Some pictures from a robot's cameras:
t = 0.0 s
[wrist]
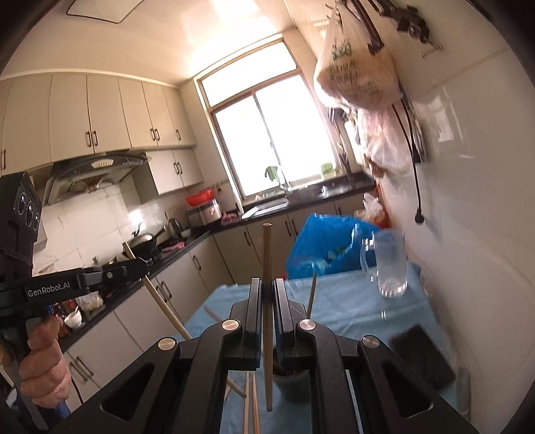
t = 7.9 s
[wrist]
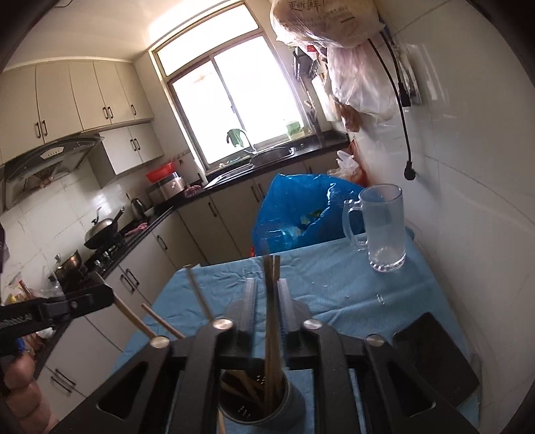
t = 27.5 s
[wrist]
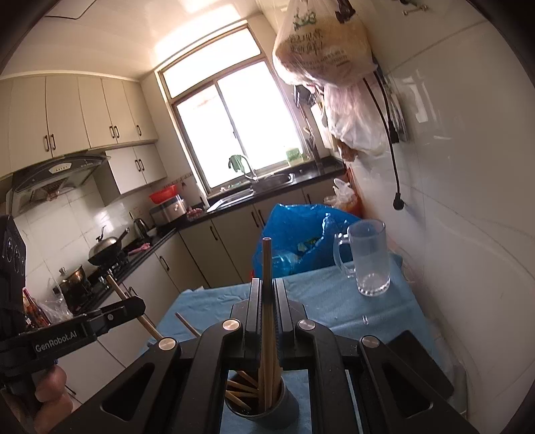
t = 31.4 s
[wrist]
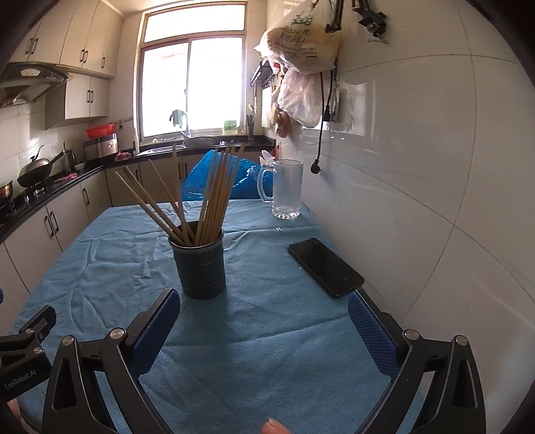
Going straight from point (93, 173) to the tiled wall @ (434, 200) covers 1.87 m.
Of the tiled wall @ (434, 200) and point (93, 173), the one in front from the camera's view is the tiled wall @ (434, 200).
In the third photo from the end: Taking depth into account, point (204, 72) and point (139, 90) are 0.74 m apart.
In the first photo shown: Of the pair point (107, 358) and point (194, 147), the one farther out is point (194, 147).
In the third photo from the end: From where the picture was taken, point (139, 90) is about 1.50 m away.
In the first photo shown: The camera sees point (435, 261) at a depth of 0.48 m.
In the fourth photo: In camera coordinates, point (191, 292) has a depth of 0.29 m.
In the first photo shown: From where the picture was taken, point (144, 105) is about 1.45 m away.
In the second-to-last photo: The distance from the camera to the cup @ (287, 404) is 0.19 m.
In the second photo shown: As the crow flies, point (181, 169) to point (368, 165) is 1.82 m.
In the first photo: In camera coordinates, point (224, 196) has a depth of 2.29 m.
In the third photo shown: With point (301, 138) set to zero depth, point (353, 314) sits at -1.43 m.
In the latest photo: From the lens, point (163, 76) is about 1.50 m away.
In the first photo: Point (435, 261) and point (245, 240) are 1.47 m apart.
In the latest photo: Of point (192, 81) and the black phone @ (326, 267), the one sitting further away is point (192, 81).
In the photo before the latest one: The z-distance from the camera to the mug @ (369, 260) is 0.36 m.
